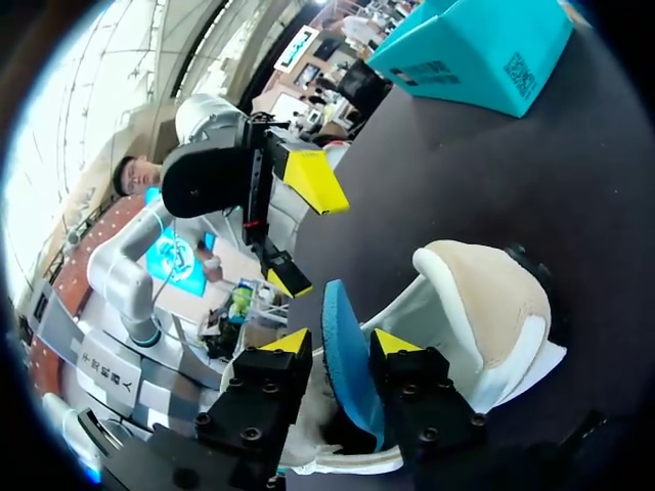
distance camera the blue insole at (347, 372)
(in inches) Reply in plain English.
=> Looking through the camera, the blue insole at (347, 372) is about 3.1in away.
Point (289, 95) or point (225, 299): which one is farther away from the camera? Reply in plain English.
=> For point (289, 95) versus point (225, 299), the deeper object is point (289, 95).
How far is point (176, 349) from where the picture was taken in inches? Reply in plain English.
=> In camera coordinates, point (176, 349) has a depth of 18.4in.
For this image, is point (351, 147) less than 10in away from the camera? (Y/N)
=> N.
